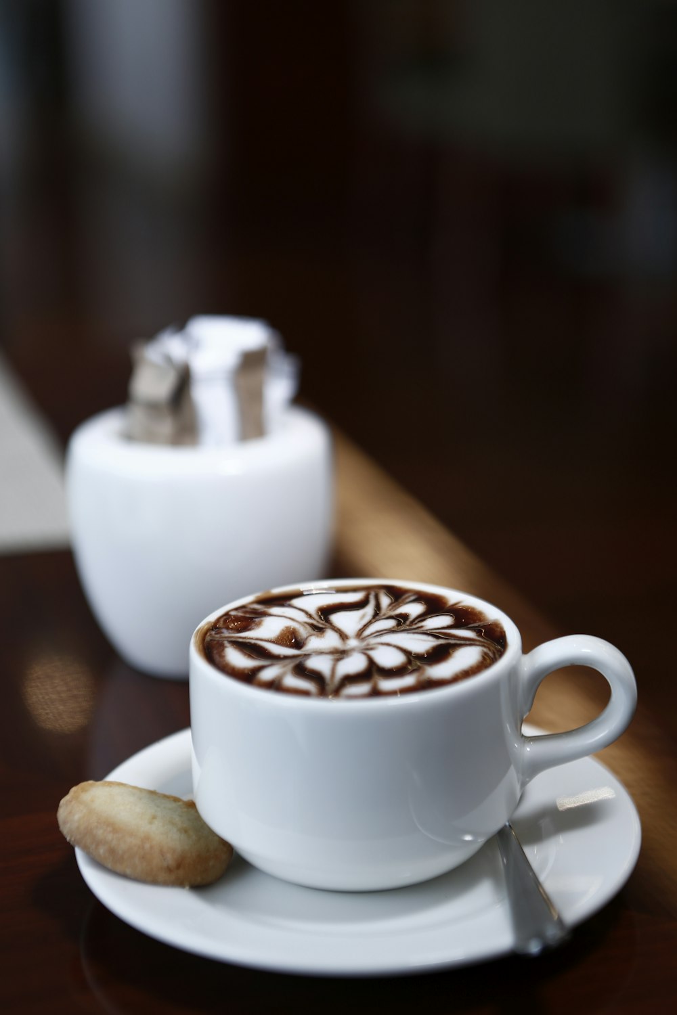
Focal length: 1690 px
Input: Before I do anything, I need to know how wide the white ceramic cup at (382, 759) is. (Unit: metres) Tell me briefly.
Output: My estimate is 0.080 m.
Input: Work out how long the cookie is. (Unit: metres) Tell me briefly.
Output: That's around 0.048 m.
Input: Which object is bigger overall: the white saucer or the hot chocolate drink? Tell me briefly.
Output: The white saucer comes out bigger.
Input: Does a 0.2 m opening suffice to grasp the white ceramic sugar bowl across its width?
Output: yes
